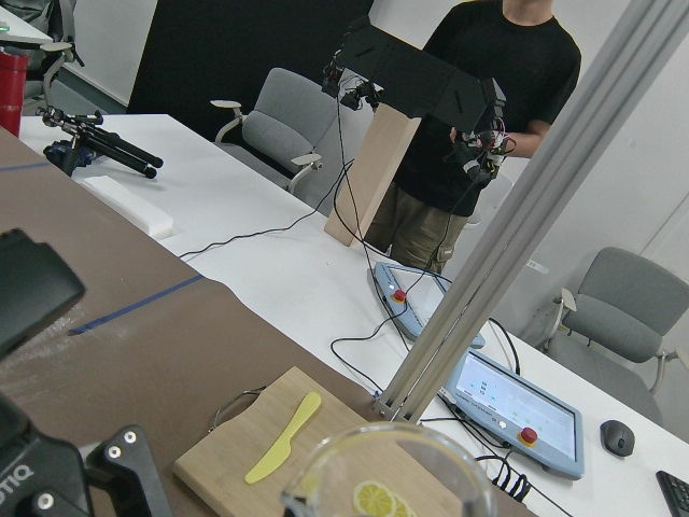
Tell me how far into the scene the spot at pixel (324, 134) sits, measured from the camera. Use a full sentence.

The scene depth at the spot at pixel (324, 134) is 244 centimeters.

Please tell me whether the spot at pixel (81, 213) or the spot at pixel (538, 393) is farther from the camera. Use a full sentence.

Of the spot at pixel (81, 213) and the spot at pixel (538, 393), the one farther from the camera is the spot at pixel (538, 393).

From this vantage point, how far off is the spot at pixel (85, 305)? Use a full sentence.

The photo places the spot at pixel (85, 305) at a depth of 69 centimeters.

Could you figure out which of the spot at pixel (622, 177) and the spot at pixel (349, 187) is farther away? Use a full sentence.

Between the spot at pixel (622, 177) and the spot at pixel (349, 187), the more distant from the lens is the spot at pixel (622, 177).

